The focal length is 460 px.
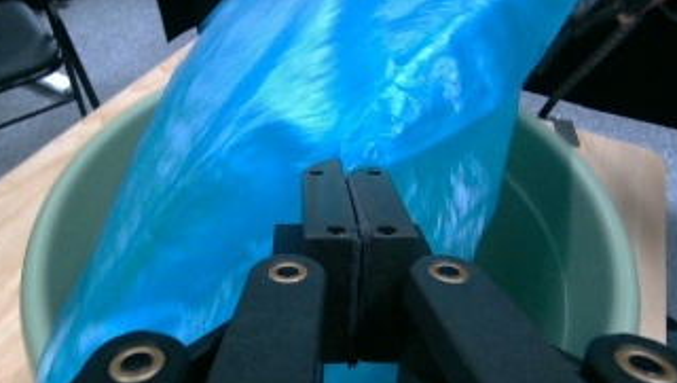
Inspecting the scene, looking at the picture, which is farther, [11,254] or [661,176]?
[661,176]

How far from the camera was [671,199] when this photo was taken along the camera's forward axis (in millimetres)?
1306

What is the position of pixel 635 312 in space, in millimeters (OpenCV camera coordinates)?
(90, 37, 149)

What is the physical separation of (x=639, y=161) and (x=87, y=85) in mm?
1086

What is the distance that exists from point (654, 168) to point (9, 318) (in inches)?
23.87

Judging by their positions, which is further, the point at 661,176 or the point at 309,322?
the point at 661,176

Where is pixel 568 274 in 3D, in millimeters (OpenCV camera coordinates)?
(88, 32, 185)

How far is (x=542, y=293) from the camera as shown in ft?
0.653

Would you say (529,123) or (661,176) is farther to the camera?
(661,176)

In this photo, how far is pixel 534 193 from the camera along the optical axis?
0.704 feet

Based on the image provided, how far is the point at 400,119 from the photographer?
0.132 metres

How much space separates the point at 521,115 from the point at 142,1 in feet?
7.515

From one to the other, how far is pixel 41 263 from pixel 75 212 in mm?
29

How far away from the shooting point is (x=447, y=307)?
66mm

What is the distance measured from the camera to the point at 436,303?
67 millimetres

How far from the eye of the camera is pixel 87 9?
2.019 meters

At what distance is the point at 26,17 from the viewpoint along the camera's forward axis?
1.046 metres

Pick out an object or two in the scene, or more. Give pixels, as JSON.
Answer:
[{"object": "bag", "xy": [326, 89]}]
